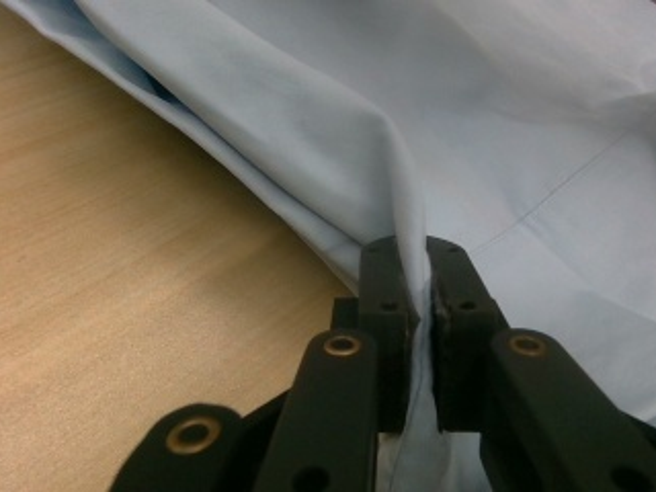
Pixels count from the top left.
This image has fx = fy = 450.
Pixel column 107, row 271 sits 12.7 cm from the camera.
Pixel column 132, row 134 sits 14.8 cm from the camera.
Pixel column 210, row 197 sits 14.6 cm from the camera.
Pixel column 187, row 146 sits 15.2 cm from the camera.
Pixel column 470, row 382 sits 7.6 cm from the camera.
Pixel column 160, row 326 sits 12.4 cm from the camera.
